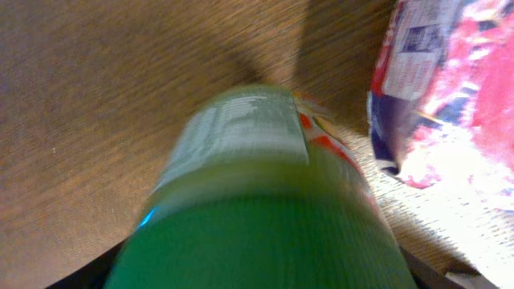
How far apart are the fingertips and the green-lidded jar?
4.6 centimeters
